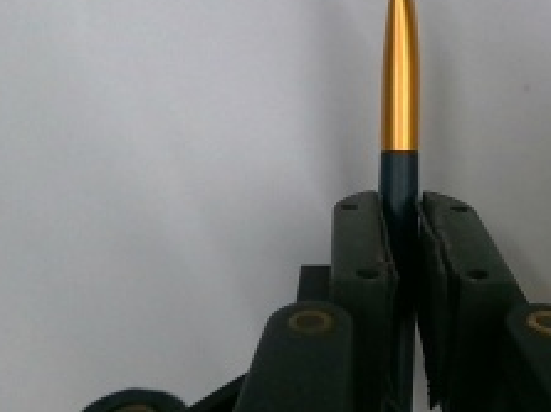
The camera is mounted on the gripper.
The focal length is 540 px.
**Estimate the real-world distance between the surface at (223, 45) and the brush at (399, 72). Answer in centimeters.**
5.6 centimeters

**Estimate the real-world distance between the surface at (203, 25) and the surface at (374, 383). Answer in centimeters.**
9.9 centimeters

**Estimate the real-world distance between the surface at (50, 25) and the surface at (510, 225). Answer in centimeters.**
12.4 centimeters

**Estimate the real-world distance between the surface at (90, 193) and the surface at (240, 299). Answer in centimeters.**
4.5 centimeters

